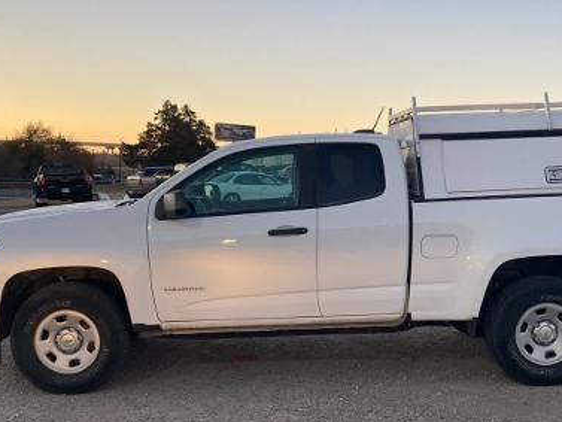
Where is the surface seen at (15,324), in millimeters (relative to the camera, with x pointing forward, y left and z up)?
(5426, 1955, -840)

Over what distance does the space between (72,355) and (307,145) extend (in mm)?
2377

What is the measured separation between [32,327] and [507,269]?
3.63 metres

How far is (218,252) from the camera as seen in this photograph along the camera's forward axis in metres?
5.41

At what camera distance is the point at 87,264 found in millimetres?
5378

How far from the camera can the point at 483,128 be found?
558 cm

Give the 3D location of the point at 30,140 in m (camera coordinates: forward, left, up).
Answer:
(75.70, 25.39, 7.05)

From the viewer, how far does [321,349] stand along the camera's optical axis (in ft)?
21.6

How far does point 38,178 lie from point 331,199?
2692 cm

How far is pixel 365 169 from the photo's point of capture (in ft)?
18.2

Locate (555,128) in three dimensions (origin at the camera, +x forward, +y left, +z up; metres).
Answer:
(5.57, -2.12, 0.63)

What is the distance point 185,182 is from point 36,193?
26.4m

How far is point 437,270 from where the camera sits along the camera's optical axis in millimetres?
5454

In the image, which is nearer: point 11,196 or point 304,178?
point 304,178

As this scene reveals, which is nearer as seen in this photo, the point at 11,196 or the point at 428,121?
the point at 428,121

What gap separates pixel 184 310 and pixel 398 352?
2.11 meters

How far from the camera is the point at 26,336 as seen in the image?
212 inches

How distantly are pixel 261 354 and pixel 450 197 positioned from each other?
7.36 ft

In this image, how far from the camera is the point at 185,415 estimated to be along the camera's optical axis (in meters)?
4.94

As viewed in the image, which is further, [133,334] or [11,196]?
[11,196]

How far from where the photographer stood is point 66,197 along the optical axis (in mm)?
30358
